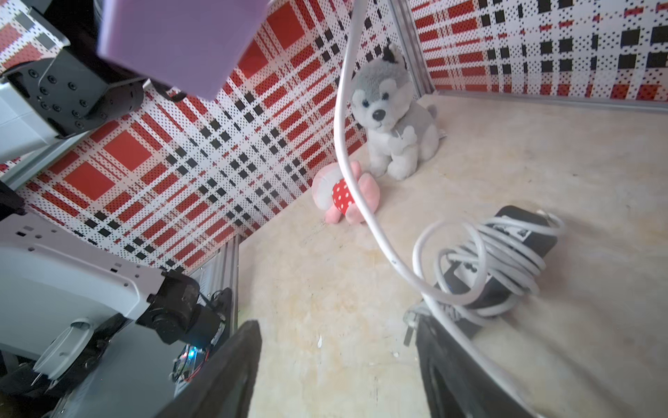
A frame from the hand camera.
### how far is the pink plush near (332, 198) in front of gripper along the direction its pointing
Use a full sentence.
Measured along the approach axis, the fingertips are short of the pink plush near (332, 198) by 15.3 in.

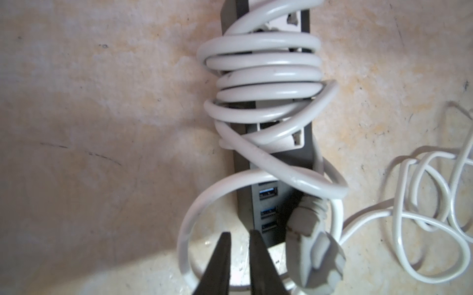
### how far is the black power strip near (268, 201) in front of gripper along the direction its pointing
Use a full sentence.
Measured along the approach axis, the fingertips are short of the black power strip near (268, 201) by 0.7 in.

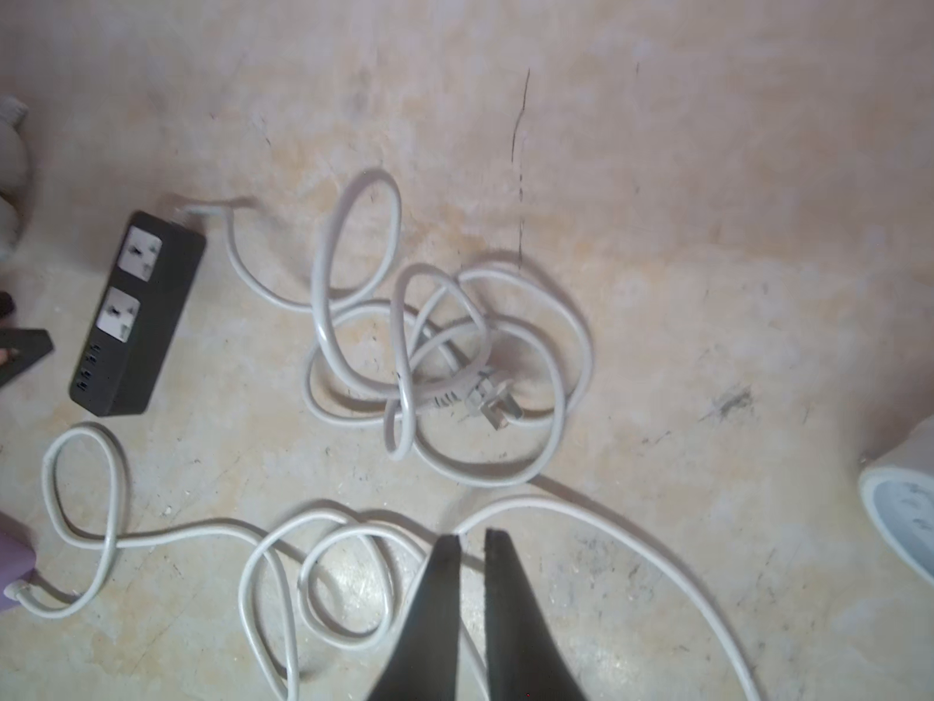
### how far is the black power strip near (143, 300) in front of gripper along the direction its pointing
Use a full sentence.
Measured along the approach axis, the fingertips are short of the black power strip near (143, 300) by 9.3 in.

